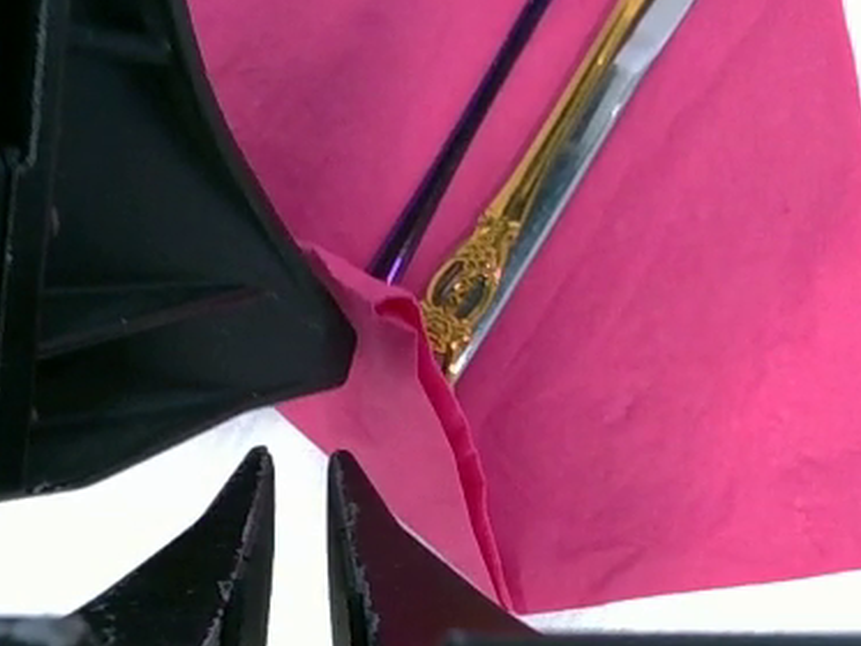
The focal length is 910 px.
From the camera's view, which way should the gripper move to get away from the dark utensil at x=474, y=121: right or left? left
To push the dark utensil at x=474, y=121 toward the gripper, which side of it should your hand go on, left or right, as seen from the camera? right
